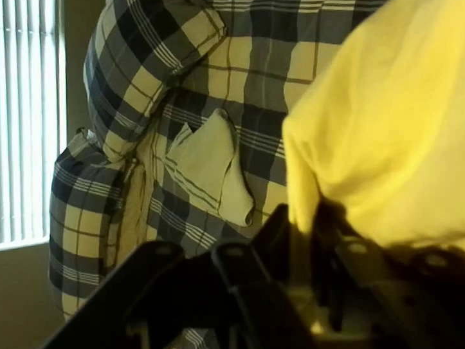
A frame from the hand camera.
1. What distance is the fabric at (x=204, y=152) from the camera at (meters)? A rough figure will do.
1.17 meters
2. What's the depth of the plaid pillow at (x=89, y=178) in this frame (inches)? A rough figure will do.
58 inches
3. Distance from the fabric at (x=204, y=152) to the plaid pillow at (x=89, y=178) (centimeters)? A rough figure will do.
47 centimeters
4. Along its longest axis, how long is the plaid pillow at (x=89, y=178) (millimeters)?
555 millimeters
